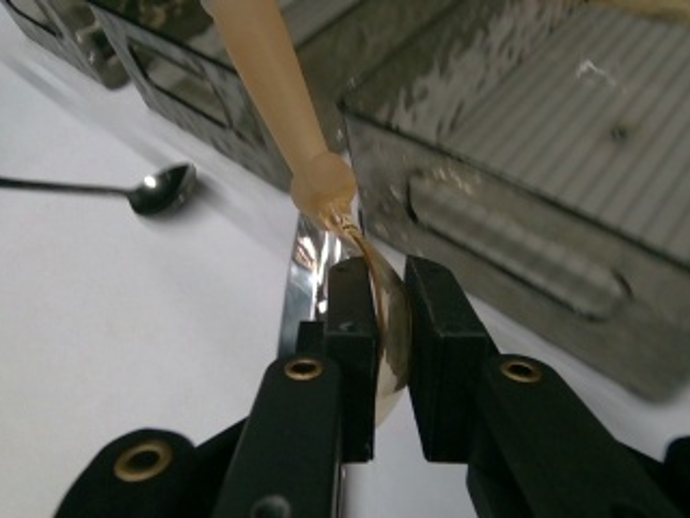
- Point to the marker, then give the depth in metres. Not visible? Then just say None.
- None
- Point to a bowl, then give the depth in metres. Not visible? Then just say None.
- None
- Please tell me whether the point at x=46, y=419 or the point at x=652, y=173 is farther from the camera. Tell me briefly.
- It's the point at x=652, y=173.
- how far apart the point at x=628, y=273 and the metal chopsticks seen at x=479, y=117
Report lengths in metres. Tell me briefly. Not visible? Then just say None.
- None
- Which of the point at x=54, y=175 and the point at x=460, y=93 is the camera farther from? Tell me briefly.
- The point at x=54, y=175.
